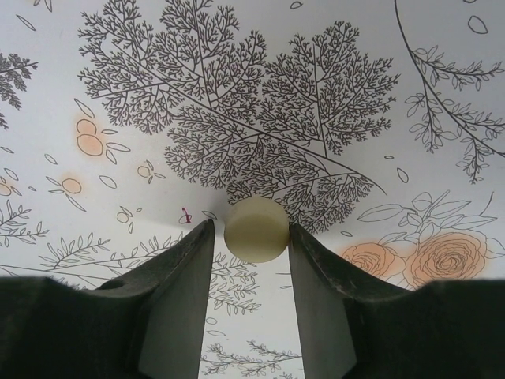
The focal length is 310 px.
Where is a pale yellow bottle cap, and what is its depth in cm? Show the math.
Position in the image: (256, 228)
Opposite edges: (256, 197), (256, 263)
Size in pixels = 263 - 197 = 66 px
Real size: about 3.1 cm
Distance from the camera = focal length * real size / size in pixels = 310 * 3.1 / 66 = 14.6 cm
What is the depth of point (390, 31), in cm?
10.9
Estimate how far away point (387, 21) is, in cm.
10.7
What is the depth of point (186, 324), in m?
0.089
